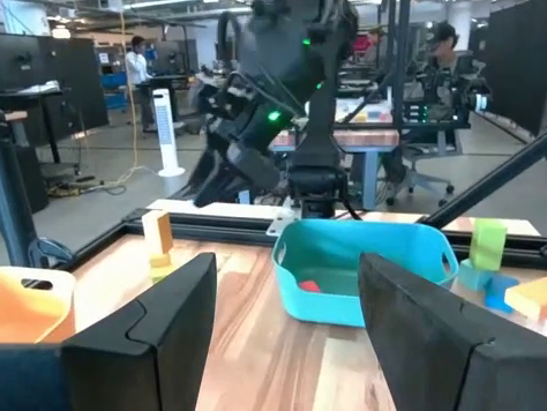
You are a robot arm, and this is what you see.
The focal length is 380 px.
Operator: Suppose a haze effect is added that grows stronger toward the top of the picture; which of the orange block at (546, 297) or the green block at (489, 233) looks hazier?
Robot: The green block.
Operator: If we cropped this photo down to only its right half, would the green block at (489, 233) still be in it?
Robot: Yes.
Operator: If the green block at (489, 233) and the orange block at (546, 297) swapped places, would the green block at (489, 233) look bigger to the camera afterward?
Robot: Yes.
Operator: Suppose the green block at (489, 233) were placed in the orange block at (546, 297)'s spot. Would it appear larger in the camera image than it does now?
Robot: Yes.
